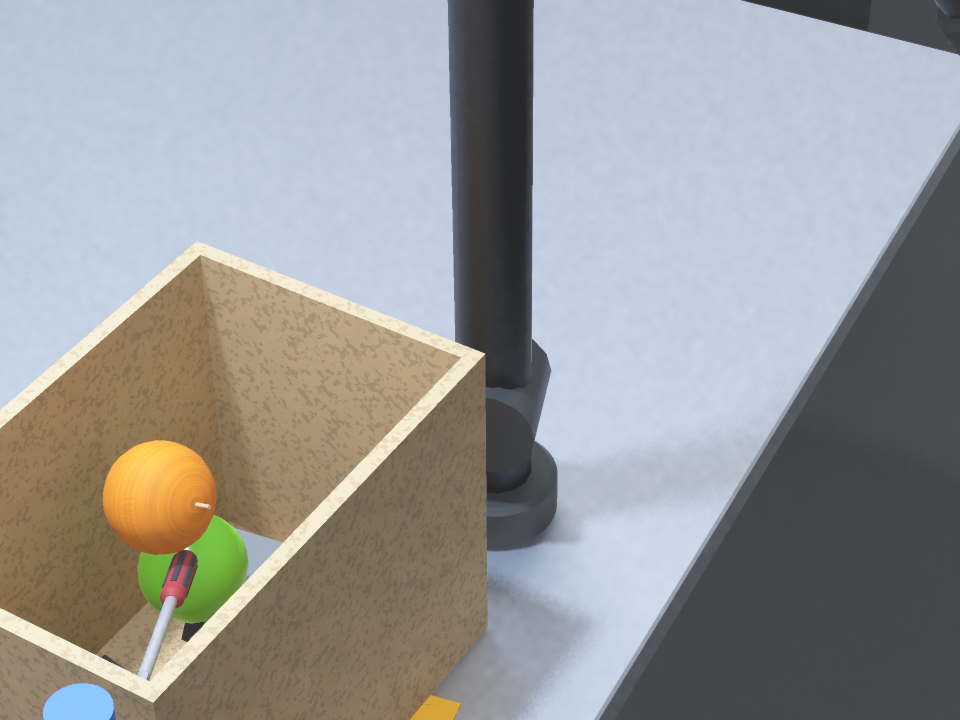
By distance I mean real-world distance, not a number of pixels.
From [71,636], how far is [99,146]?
563 mm

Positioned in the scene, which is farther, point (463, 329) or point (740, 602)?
point (740, 602)

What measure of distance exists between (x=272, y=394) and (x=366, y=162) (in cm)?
45.0

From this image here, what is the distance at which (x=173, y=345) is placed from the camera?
54.36 inches

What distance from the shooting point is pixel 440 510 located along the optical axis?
1.32 meters

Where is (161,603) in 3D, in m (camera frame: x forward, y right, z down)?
(1.313, -0.179, 0.137)

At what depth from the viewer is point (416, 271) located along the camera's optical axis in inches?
67.64

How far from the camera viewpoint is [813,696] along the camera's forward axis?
2512 mm

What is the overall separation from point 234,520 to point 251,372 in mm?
139

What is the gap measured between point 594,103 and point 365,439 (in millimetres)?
581

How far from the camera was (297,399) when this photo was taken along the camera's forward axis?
4.595ft

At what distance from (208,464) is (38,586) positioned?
0.16 meters

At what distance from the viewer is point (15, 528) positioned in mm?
1302

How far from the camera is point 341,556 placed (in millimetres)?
1230

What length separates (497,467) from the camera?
145.6 cm

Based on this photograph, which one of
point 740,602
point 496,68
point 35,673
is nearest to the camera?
point 35,673

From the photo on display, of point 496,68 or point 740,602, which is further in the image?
point 740,602

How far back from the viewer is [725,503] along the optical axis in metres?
1.53

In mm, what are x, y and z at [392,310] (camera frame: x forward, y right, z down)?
(1683, -63, -36)

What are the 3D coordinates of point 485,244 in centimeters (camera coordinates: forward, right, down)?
(135.8, 0.3, -6.7)

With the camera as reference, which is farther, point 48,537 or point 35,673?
point 48,537

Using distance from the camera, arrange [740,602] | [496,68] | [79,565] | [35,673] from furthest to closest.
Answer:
[740,602], [79,565], [496,68], [35,673]

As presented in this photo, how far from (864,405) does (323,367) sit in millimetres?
1606
